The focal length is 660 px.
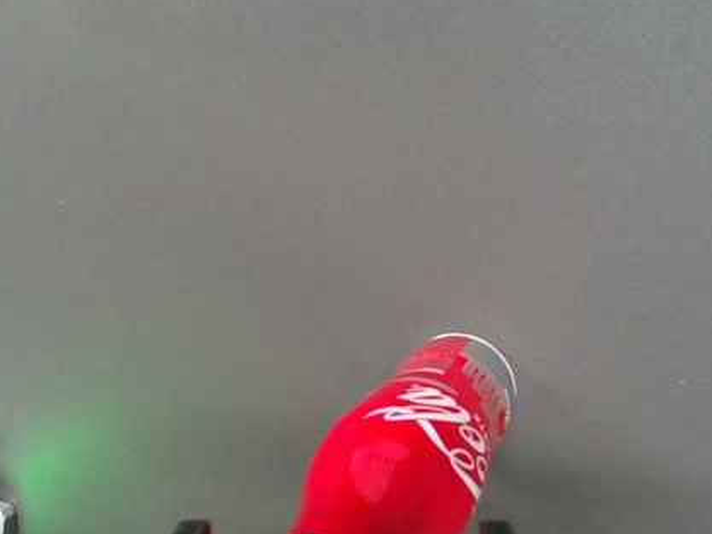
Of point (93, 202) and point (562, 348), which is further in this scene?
point (93, 202)

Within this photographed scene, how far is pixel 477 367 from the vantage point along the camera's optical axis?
0.834ft

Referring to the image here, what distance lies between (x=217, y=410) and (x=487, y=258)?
6.22 inches

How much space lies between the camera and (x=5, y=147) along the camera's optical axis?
0.359 metres

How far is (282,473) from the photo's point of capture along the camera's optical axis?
0.327 meters

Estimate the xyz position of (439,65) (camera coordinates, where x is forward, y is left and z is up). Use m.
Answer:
(0.282, -0.035, 0.084)

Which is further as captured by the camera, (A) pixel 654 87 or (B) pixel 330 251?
(B) pixel 330 251

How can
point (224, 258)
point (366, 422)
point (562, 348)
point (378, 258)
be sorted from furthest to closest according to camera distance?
point (224, 258) → point (378, 258) → point (562, 348) → point (366, 422)

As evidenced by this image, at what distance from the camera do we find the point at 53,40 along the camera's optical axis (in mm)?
342

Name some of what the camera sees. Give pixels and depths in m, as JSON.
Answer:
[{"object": "coke bottle", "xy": [396, 509], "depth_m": 0.157}]

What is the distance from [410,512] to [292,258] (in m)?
0.173

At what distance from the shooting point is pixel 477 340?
0.285 metres

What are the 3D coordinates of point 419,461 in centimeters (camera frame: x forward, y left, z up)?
(17.0, -1.7, -5.2)

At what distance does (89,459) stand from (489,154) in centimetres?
27.3

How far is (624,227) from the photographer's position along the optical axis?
265 mm

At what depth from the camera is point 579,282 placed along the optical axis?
0.894 ft

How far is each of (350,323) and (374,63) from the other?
11.5 cm

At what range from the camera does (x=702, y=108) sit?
25.2cm
